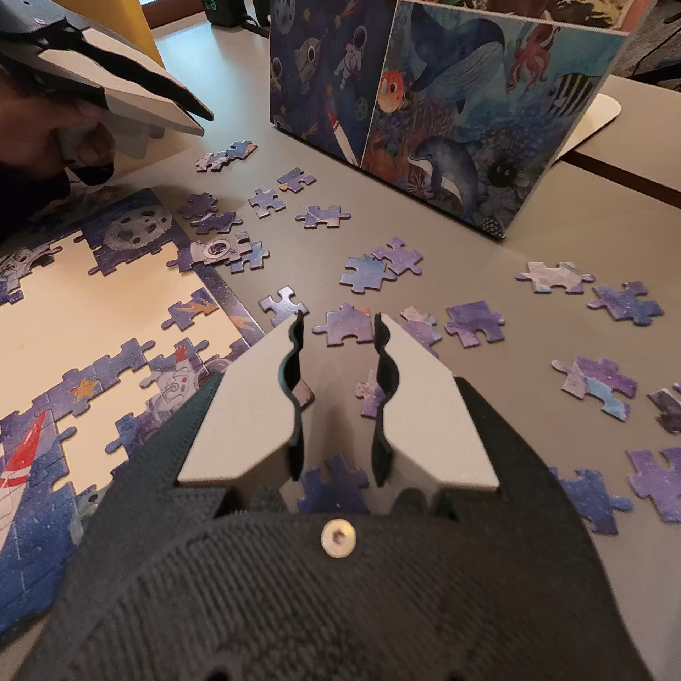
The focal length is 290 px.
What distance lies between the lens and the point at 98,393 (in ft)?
0.629

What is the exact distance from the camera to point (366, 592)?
4.4 centimetres

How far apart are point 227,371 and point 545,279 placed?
0.720 feet

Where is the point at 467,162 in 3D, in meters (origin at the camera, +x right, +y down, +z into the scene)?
(0.096, -0.135, 0.216)

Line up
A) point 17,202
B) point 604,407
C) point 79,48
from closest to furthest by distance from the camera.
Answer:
1. point 604,407
2. point 79,48
3. point 17,202

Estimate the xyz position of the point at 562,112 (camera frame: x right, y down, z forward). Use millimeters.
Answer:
(132, -136, 170)

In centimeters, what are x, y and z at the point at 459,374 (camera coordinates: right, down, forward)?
(7.4, 2.1, 17.7)

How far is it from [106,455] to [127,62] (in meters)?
0.301

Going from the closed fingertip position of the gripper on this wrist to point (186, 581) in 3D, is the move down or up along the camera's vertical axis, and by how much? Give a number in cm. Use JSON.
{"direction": "down", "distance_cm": 5.2}

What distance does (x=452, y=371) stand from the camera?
0.178 metres

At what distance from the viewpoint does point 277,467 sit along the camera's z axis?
0.069m

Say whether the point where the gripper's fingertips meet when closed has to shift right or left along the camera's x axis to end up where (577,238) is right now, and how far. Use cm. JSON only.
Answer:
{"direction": "right", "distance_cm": 18.2}

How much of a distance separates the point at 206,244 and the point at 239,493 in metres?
0.242

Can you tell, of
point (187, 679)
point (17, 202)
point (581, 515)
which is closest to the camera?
point (187, 679)

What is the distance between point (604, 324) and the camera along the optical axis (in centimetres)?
18.4

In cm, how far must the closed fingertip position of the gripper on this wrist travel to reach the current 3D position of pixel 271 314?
7.9

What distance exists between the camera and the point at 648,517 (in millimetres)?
135

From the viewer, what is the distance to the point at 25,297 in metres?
0.243

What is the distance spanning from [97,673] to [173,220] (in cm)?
31.2

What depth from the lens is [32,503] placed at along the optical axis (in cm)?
16.2

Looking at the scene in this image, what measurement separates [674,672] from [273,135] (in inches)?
18.80

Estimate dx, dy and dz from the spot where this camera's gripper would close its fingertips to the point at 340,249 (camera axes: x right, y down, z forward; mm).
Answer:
(0, -61, 84)

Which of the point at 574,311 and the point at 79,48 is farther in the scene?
the point at 79,48

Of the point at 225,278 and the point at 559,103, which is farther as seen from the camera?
the point at 225,278

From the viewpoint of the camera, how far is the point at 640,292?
0.626ft

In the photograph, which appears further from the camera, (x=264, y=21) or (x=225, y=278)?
(x=264, y=21)

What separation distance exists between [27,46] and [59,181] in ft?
0.408
